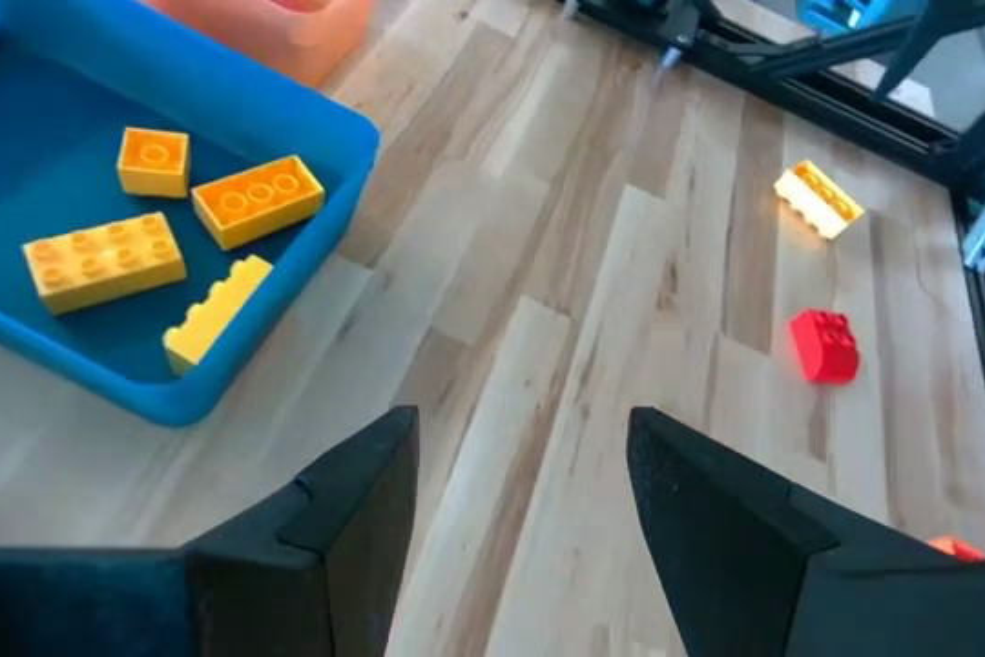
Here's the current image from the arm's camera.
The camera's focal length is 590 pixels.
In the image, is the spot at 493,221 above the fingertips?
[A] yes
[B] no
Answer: A
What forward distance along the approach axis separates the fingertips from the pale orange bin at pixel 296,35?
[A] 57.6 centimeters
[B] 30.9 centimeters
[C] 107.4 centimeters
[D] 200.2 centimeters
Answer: B
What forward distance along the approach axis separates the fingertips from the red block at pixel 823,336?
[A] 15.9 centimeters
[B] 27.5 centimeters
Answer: B
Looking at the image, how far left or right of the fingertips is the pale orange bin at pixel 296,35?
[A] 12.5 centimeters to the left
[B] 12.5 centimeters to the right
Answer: A
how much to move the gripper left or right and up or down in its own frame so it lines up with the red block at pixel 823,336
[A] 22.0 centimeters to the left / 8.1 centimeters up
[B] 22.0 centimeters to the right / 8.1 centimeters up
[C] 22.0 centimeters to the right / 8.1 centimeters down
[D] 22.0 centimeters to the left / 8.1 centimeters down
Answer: C
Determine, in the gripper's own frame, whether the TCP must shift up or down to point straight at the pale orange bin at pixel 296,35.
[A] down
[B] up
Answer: B
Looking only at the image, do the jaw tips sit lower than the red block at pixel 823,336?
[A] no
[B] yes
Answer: B
